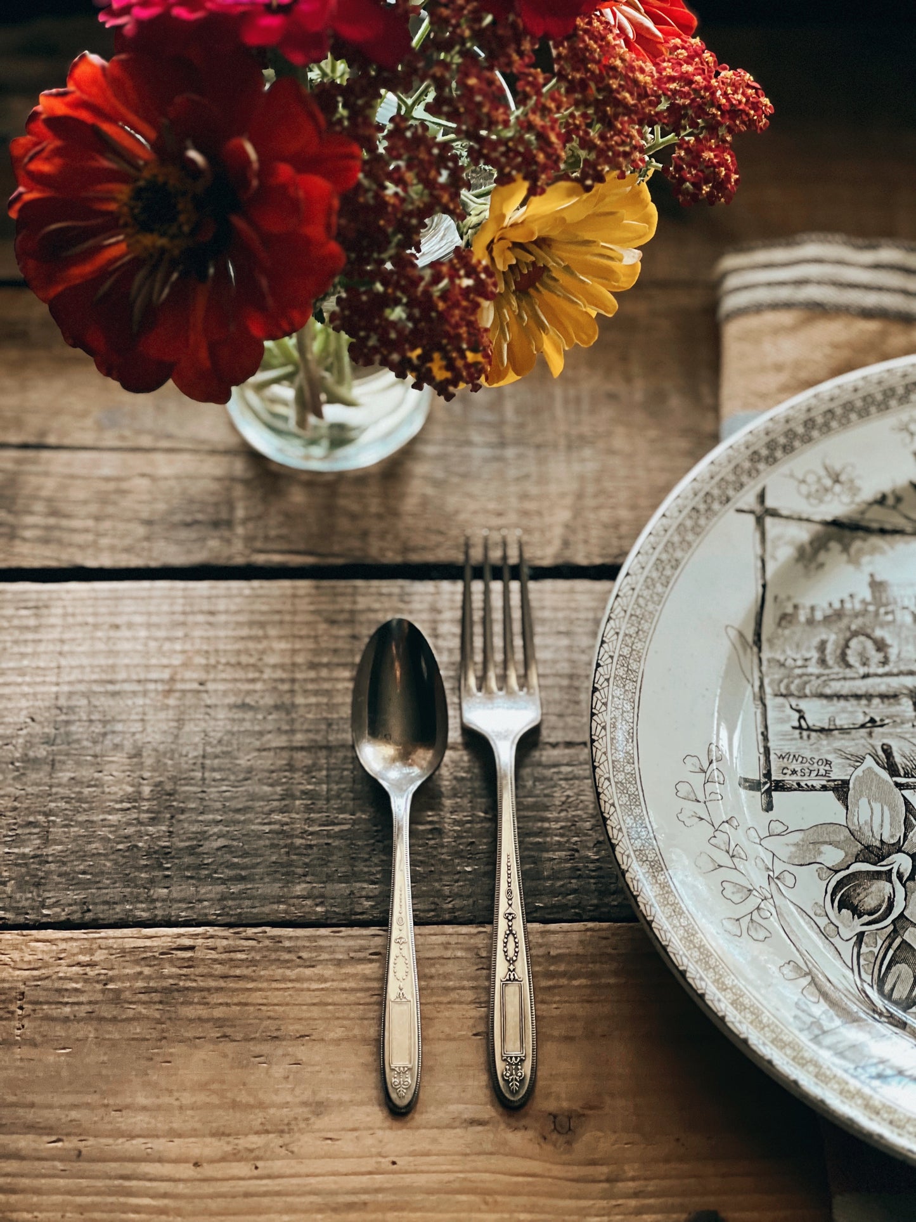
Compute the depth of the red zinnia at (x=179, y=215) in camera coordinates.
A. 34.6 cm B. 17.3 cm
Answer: A.
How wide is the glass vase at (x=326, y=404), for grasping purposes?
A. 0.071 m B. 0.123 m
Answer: A.
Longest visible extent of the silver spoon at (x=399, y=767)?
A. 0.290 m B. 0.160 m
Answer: B.
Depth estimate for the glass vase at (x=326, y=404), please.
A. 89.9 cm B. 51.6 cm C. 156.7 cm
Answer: B.
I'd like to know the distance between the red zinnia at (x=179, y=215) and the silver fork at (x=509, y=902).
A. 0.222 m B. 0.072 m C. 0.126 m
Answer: A.
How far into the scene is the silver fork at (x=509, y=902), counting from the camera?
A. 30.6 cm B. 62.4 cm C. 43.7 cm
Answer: C.
